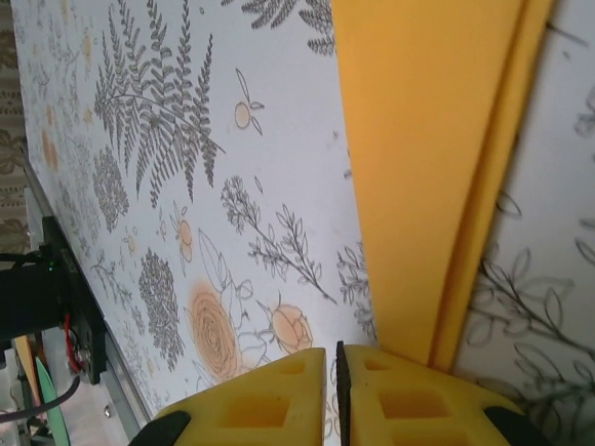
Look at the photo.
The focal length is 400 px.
**Question:** my fingertips and the orange-yellow paper at (434, 40): how far apart in millimeters?
**Answer:** about 71 millimeters

